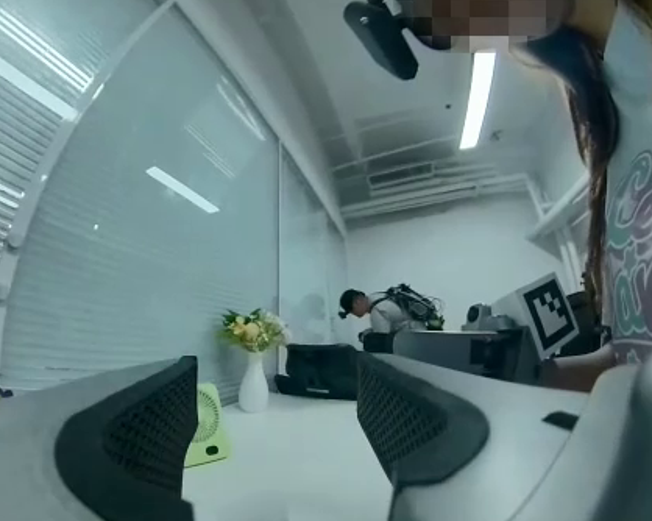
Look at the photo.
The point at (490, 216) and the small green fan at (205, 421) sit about 3999 millimetres from each other.
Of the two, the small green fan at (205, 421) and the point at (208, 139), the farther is the point at (208, 139).
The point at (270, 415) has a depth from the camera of 666 millimetres.
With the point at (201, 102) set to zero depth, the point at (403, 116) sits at 1832 millimetres.
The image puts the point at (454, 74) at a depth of 2028 millimetres.
